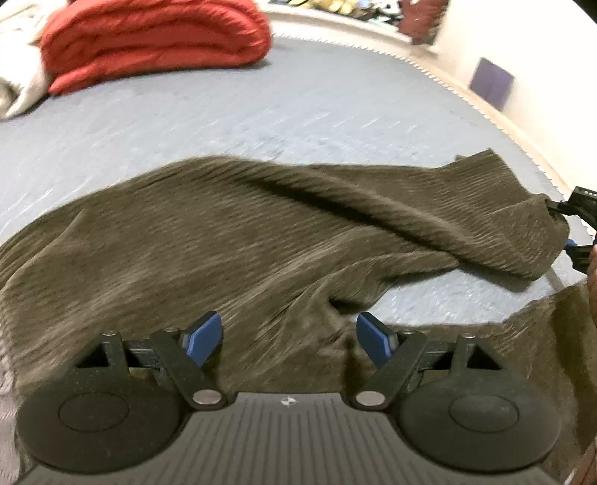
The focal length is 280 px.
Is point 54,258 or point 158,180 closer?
point 54,258

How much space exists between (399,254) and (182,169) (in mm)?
229

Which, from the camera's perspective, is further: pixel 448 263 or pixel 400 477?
pixel 448 263

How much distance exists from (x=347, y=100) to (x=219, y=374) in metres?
0.555

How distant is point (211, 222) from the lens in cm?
23.7

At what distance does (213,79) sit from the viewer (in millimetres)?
499

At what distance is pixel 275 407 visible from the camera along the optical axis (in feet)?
0.195

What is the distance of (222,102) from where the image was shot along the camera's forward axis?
42.7 centimetres

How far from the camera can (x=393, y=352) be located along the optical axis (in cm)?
8.9

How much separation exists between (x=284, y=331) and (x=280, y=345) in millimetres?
11

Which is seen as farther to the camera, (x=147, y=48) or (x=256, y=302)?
(x=147, y=48)

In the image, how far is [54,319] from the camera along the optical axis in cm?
15.2

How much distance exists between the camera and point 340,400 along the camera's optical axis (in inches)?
2.43

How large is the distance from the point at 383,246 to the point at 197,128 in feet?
0.994

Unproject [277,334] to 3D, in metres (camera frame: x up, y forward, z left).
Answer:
(-0.056, 0.180, 0.008)

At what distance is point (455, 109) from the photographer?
699mm

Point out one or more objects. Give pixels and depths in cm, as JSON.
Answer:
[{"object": "grey-blue bed", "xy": [231, 112], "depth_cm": 40.7}, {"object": "folded red blanket", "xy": [148, 41], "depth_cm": 43.1}, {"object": "pants", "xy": [238, 238], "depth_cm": 23.3}]

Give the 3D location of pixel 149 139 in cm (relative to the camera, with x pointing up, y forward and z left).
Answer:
(15.5, 33.4, 19.7)
